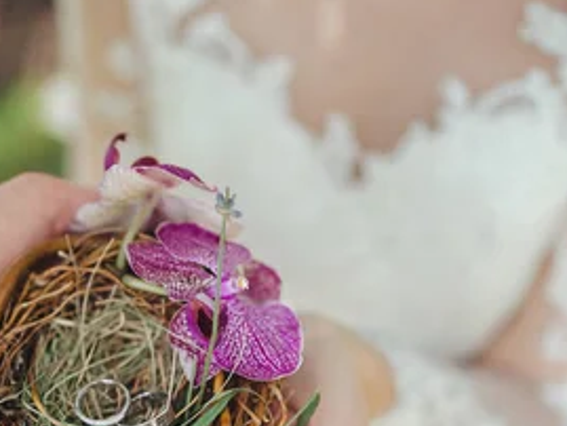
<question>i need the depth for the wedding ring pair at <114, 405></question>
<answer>It's roughly 0.601 meters from the lens.</answer>
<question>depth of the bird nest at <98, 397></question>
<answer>0.601 meters or so.</answer>
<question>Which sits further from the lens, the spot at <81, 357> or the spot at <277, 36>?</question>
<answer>The more distant is the spot at <277, 36>.</answer>
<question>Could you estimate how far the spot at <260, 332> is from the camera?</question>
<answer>Somewhere near 0.579 meters.</answer>
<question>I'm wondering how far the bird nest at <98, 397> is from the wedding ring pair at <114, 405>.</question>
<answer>Somewhere around 0.007 meters.</answer>
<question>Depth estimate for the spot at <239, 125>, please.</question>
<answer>Its depth is about 0.762 meters.</answer>
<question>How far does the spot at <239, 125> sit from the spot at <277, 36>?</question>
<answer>They're about 0.042 meters apart.</answer>
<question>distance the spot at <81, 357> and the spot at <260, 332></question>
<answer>Roughly 0.066 meters.</answer>
